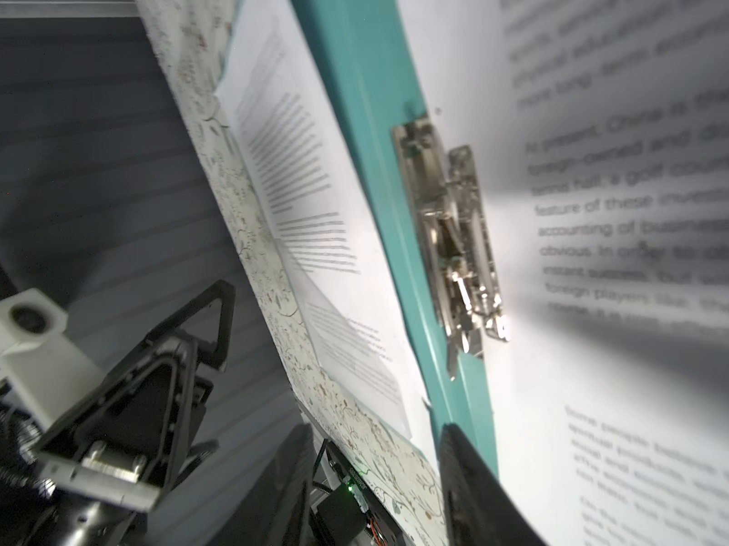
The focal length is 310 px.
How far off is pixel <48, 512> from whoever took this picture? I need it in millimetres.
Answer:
From where the picture was taken, pixel <48, 512> is about 216 mm away.
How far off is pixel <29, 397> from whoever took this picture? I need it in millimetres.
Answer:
Seen from the camera, pixel <29, 397> lies at a depth of 179 mm.
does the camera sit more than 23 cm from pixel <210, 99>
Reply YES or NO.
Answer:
YES.
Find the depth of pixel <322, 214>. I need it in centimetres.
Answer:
Pixel <322, 214> has a depth from the camera of 21.1 cm.
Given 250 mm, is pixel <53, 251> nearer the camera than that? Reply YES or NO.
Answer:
NO.
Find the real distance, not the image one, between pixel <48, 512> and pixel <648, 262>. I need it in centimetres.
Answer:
The 3D distance between pixel <48, 512> and pixel <648, 262> comes to 34.8 cm.
